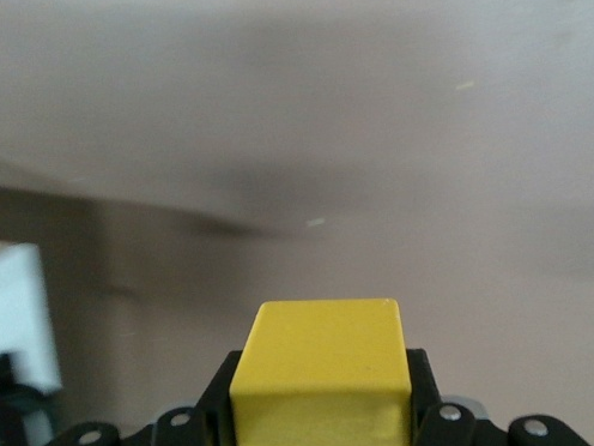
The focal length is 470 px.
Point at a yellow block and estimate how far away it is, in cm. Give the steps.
Location: (321, 383)
Edges: (230, 393), (410, 393)
Size in the image = 410 - 230 = 180 px
True size: about 5.0 cm
Distance = focal length * true size / size in the image = 470 * 5.0 / 180 = 13.1 cm
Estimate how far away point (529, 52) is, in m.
0.298
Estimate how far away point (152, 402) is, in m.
0.461
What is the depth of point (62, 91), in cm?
35.9
